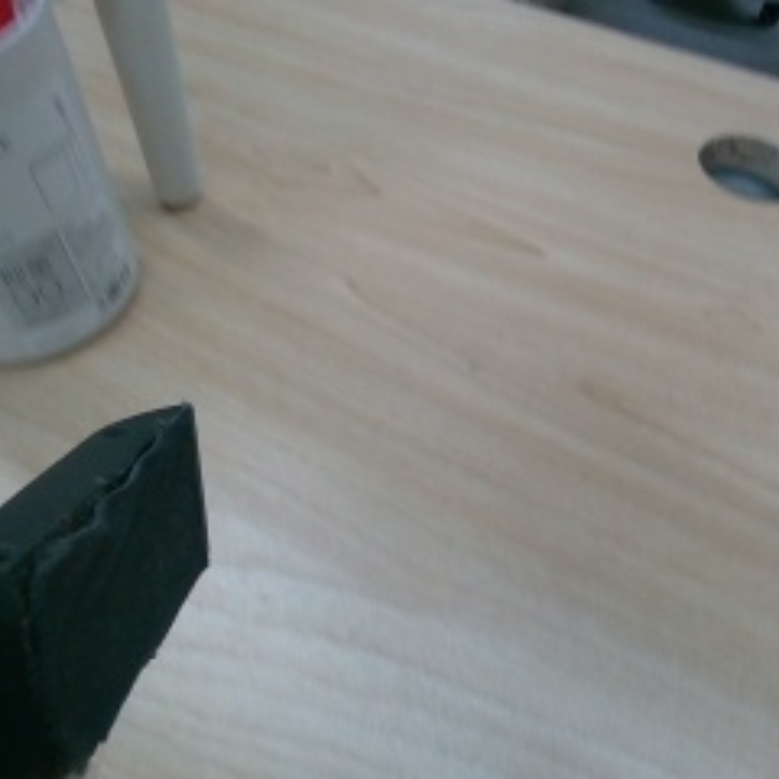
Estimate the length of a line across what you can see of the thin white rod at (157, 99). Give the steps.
Actual span ≈ 1.8 cm
Endpoints: (131, 108), (183, 91)
Span in the image = sqrt((183 - 131)^2 + (108 - 91)^2) = 55 px
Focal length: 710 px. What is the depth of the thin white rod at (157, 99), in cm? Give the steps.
Depth = focal length * actual span / span in the image = 710 * 1.8 / 55 = 23.2 cm
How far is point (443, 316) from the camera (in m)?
0.248
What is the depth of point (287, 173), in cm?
29.1
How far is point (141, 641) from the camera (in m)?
0.077
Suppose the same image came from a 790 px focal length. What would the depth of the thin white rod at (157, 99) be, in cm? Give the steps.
Depth = focal length * actual span / span in the image = 790 * 1.8 / 55 = 25.9 cm
